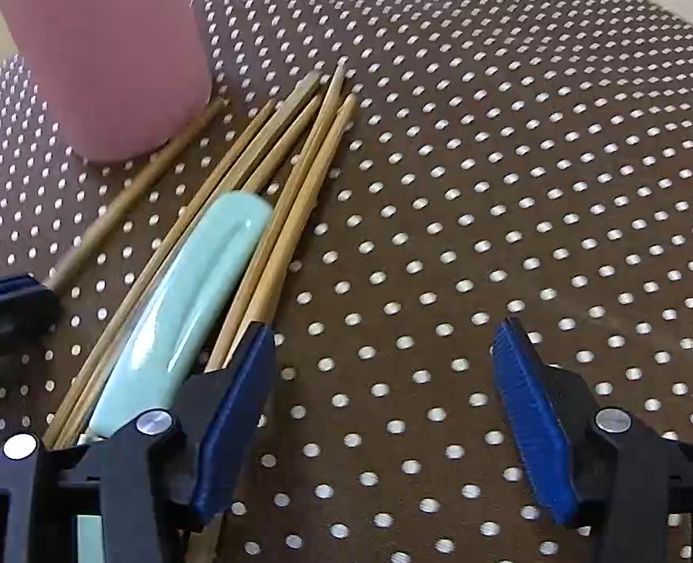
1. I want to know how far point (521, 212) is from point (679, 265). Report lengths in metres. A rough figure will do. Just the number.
0.06
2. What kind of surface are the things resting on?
They are resting on a surface covered in brown cloth with white dots.
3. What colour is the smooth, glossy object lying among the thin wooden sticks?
It is a pale turquoise colour.
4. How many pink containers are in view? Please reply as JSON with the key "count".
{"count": 1}
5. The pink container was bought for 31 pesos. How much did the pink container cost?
The pink container cost 31 pesos.
